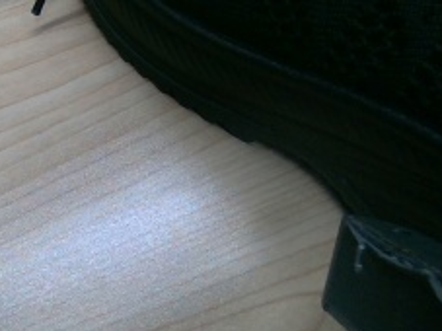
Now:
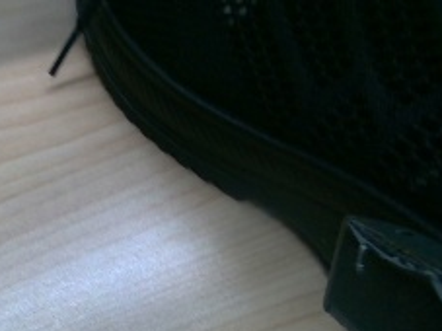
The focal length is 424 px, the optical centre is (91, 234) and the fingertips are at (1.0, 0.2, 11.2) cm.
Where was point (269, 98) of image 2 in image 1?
[277, 18]
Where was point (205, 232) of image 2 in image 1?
[209, 179]
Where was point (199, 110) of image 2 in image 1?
[198, 39]
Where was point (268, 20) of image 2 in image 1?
out of view
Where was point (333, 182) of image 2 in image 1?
[354, 112]
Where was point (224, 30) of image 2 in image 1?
out of view
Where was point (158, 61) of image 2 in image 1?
out of view
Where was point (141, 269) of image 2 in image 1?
[138, 223]
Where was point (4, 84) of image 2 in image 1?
out of view
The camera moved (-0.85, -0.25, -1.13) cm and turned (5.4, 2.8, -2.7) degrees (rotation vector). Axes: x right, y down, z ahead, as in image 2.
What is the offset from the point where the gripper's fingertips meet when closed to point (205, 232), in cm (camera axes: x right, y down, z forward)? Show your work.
In image 1: (209, 179)
Lens distortion: small
With the camera's turn undone = (209, 179) rotated by (-5.4, -2.8, 2.7) degrees = (188, 225)
Parallax in x = 188 - 205 = -17 px
Pixels from centre = 188 - 91 = 97 px
Depth = (focal length * move right - pixels from centre * move ahead) / parallax = (424 * (-0.85) - 97 * (-1.13)) / (-17) = (-360.4 - (-109.61)) / (-17) = -250.79 / (-17) = 14.8 cm
Right of the camera = (x - centre x) * depth / focal length = (205 - 91) * 14.8 / 424 = 4.0 cm
Down from the camera = (y - centre y) * depth / focal length = (232 - 234) * 14.8 / 424 = -0.1 cm
Offset = (right, down, depth) - fingertips = (4.0, -0.1, 14.8) - (1.0, 0.2, 11.2) = (3.0, -0.3, 3.6) cm
Between the fingers? no
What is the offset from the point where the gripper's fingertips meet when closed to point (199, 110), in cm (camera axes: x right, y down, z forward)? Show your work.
In image 1: (198, 39)
Lens distortion: small
With the camera's turn undone = (198, 39) rotated by (-5.4, -2.8, 2.7) degrees = (180, 92)
Parallax in x = 180 - 199 = -19 px
Pixels from centre = 180 - 91 = 89 px
Depth = (focal length * move right - pixels from centre * move ahead) / parallax = (424 * (-0.85) - 89 * (-1.13)) / (-19) = (-360.4 - (-100.57)) / (-19) = -259.83 / (-19) = 13.7 cm
Right of the camera = (x - centre x) * depth / focal length = (199 - 91) * 13.7 / 424 = 3.5 cm
Down from the camera = (y - centre y) * depth / focal length = (110 - 234) * 13.7 / 424 = -4.0 cm
Offset = (right, down, depth) - fingertips = (3.5, -4.0, 13.7) - (1.0, 0.2, 11.2) = (2.5, -4.2, 2.5) cm
Between the fingers? no
